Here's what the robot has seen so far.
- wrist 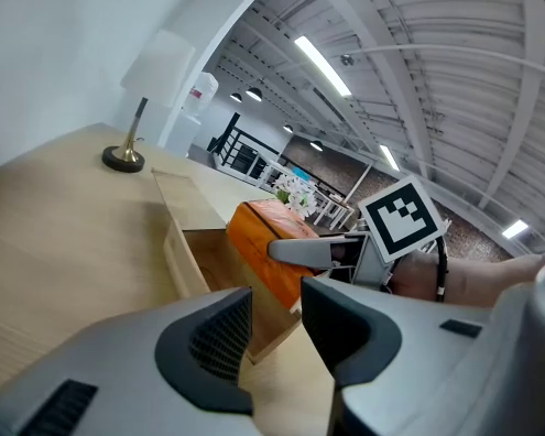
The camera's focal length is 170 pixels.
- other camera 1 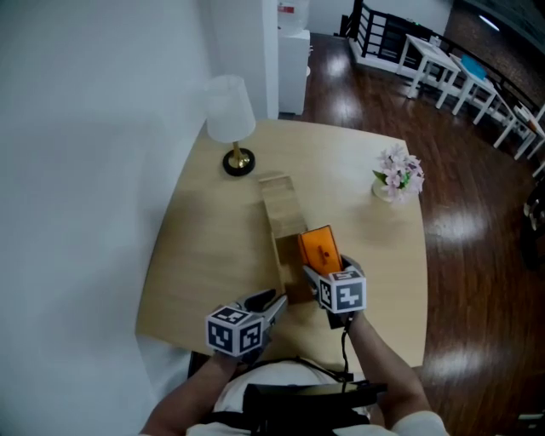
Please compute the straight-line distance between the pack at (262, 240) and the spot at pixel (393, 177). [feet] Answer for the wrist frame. 16.9
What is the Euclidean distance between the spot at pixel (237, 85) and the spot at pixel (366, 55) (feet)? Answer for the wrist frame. 13.4
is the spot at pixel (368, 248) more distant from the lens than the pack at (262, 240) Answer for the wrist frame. No
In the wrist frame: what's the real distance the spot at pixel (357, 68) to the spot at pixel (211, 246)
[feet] 10.9
